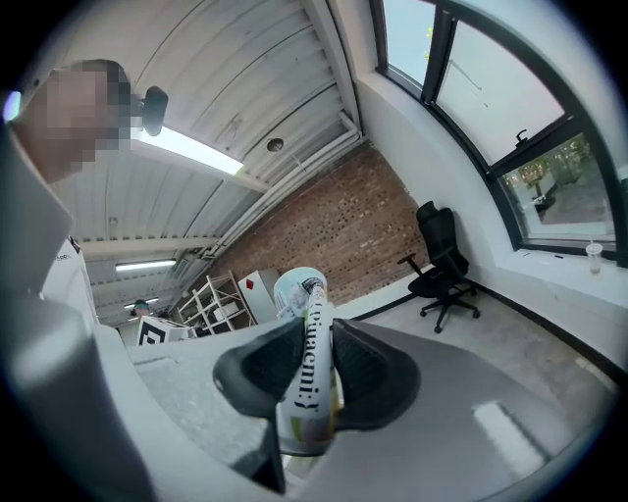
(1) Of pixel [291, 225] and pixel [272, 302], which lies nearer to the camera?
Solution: pixel [272, 302]
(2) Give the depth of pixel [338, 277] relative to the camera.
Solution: about 2.33 m
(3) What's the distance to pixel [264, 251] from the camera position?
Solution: about 2.78 m
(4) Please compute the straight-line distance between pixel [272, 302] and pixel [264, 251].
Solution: about 1.07 m
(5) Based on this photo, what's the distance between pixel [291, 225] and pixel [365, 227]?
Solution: about 1.23 m
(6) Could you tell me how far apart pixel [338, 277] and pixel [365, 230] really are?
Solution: about 0.85 m
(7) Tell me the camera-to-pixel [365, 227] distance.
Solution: about 2.14 m
